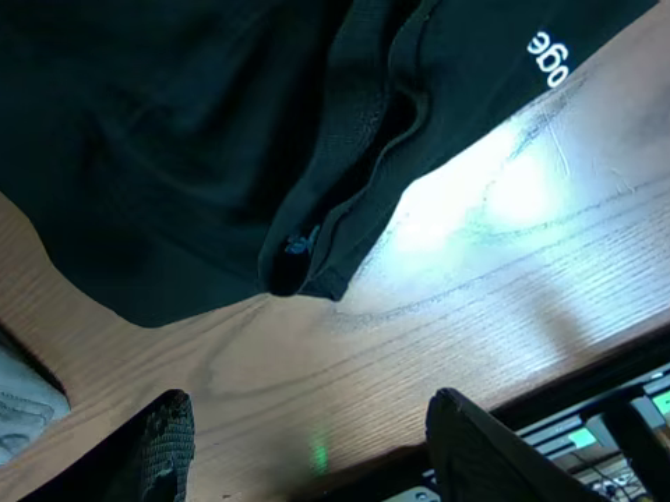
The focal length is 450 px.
Q1. Okay, point (571,459) versus the lettering near (547,59): which one's closer to the camera?
A1. the lettering near (547,59)

Q2. What's the as-the-crow-flies distance from the lettering near (547,59) to point (138,112)?
A2. 161 millimetres

Q3. Point (339,398): less than 600 millimetres from camera? Yes or no?
A3. yes

Q4. Say whether point (493,74) sits closer to the lens than point (392,239) does. Yes or no?
A4. yes

